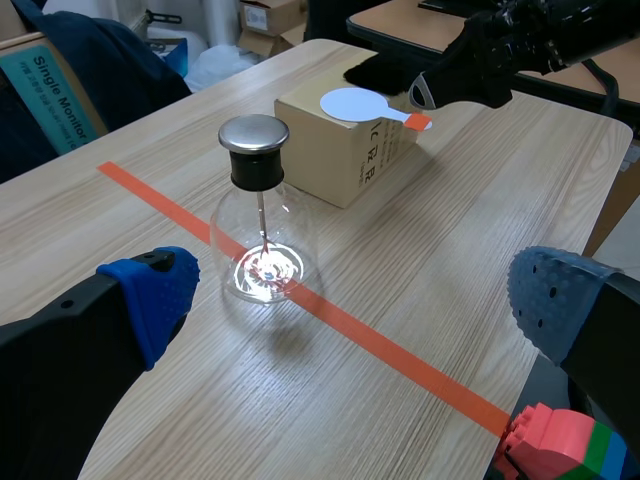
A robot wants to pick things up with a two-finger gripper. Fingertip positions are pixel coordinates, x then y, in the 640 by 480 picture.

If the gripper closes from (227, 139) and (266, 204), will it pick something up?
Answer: Yes

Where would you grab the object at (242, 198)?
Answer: [[218, 190], [300, 146]]

